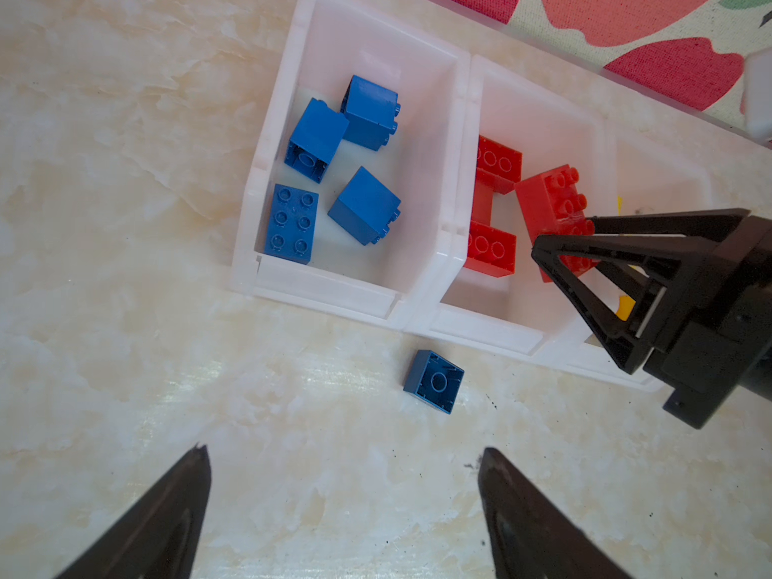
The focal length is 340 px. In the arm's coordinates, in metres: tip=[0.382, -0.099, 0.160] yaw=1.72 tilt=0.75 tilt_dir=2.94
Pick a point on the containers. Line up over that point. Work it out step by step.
Containers: at (328, 288)
Spot straight below the gripper: (281, 399)
Offset right in the picture: about 0.021 m
Offset up in the picture: about 0.065 m
Picture right, in the arm's axes = (cos(yaw), sin(yaw)) = (cos(1.72), sin(1.72)) = (-0.149, 0.989)
Picture up, in the arm's axes = (-sin(yaw), cos(yaw)) = (-0.989, -0.149)
Move = offset right * picture right + offset up * picture up = 0.021 * (-0.149, 0.989) + 0.065 * (-0.989, -0.149) = (-0.067, 0.011) m
Goal = tip + move = (0.382, -0.099) + (-0.067, 0.011) = (0.315, -0.088) m
Length of the move = sqrt((-0.067)^2 + 0.011^2) = 0.068 m
Lined up to begin with (within 0.02 m)? 0.068 >= 0.02, so no
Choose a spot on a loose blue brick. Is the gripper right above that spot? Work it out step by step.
Loose blue brick: at (435, 380)
Spot straight below the gripper: (281, 399)
Offset right in the picture: about 0.111 m
Offset up in the picture: about 0.010 m
Picture right, in the arm's axes = (cos(yaw), sin(yaw)) = (cos(1.72), sin(1.72)) = (-0.149, 0.989)
Picture up, in the arm's axes = (-sin(yaw), cos(yaw)) = (-0.989, -0.149)
Move = offset right * picture right + offset up * picture up = 0.111 * (-0.149, 0.989) + 0.010 * (-0.989, -0.149) = (-0.026, 0.108) m
Goal = tip + move = (0.382, -0.099) + (-0.026, 0.108) = (0.356, 0.009) m
Length of the move = sqrt((-0.026)^2 + 0.108^2) = 0.111 m
Lined up (within 0.02 m)? 0.111 >= 0.02, so no
